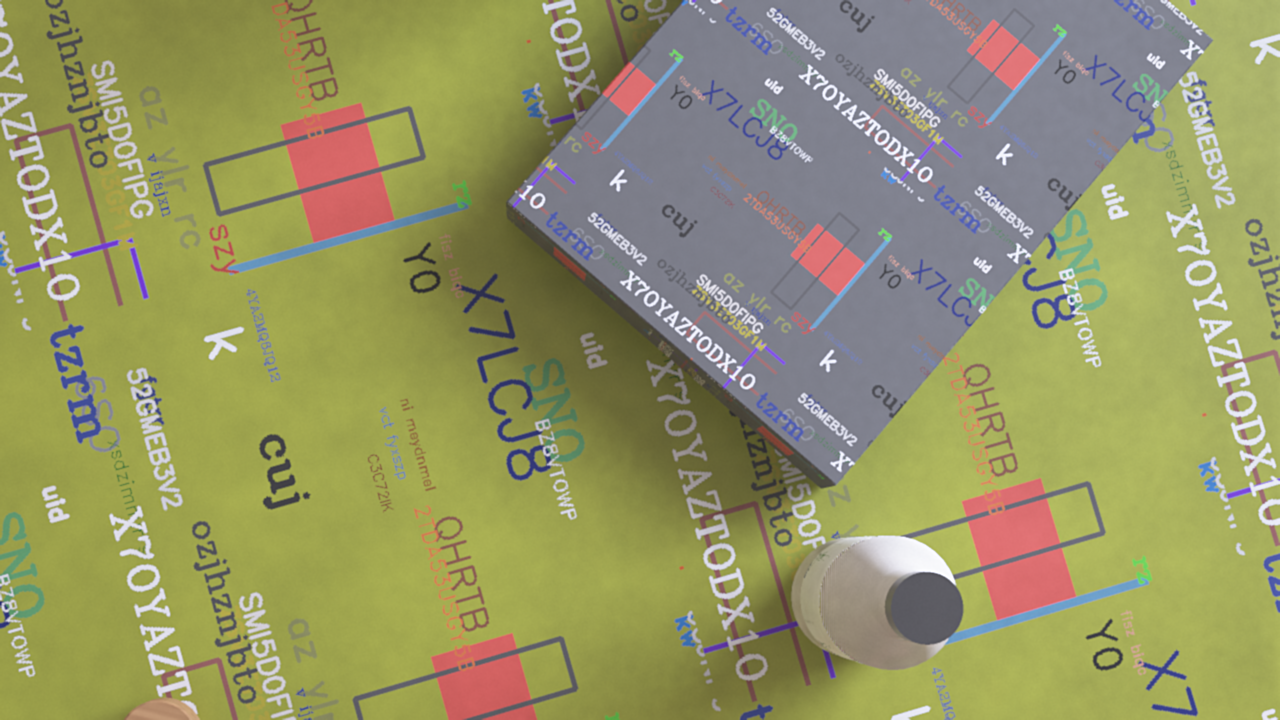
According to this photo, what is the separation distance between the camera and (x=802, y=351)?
1.147 metres

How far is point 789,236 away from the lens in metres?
1.151

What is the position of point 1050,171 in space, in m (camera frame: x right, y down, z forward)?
(0.202, -0.093, 1.160)

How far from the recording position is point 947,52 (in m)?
1.162

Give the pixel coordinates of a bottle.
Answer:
(877, 600)

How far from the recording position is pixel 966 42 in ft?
3.815

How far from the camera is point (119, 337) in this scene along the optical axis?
118.9 centimetres

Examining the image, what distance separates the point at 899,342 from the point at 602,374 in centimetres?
15.5

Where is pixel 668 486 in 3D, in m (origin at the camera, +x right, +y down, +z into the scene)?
(0.014, 0.064, 1.196)

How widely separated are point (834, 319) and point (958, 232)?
75 mm

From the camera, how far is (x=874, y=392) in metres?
1.147

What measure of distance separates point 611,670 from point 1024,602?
0.213 m

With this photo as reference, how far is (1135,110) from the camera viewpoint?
1.164 meters

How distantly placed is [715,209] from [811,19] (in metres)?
0.106

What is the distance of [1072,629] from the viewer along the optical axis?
1.201 meters
